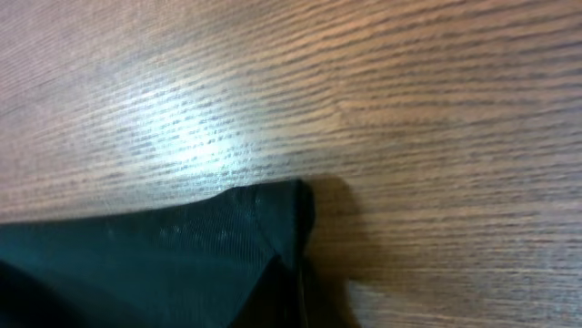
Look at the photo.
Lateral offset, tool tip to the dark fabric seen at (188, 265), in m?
left 0.042

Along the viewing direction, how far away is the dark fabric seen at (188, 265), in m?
0.123

